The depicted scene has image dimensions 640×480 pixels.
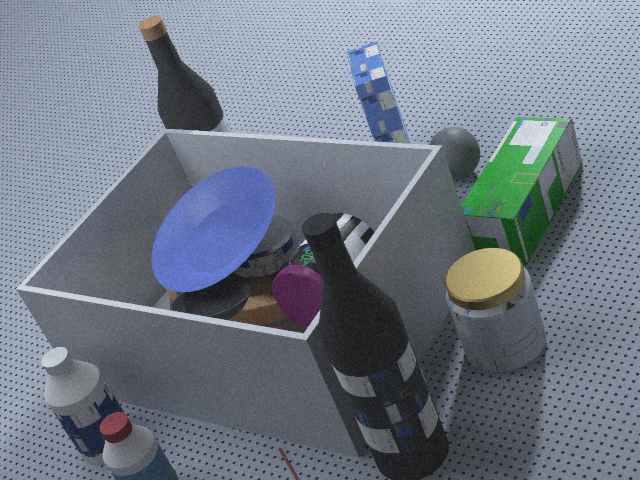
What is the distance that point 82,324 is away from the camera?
1360 mm

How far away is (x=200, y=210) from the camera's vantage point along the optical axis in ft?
4.80

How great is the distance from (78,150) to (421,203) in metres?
0.82

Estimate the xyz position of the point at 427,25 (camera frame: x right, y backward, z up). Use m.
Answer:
(0.166, -1.903, 0.331)

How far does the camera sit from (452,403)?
1.27 m

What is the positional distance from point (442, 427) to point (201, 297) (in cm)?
32.2

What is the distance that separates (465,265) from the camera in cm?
126.9

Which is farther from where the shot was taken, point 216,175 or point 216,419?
point 216,175

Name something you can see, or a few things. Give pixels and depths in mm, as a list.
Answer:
- box [377, 95]: 1492 mm
- jar [495, 310]: 1227 mm

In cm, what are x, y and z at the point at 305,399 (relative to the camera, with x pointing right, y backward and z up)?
(-1.4, -123.0, -15.9)

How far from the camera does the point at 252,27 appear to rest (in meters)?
2.09

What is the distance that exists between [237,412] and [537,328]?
329mm

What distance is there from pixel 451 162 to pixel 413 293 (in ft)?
0.89

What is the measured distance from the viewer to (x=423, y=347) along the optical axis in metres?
1.34

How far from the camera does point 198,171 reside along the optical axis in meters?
1.57

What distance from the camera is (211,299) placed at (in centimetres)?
137.6

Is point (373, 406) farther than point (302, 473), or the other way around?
point (302, 473)

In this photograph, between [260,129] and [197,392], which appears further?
[260,129]
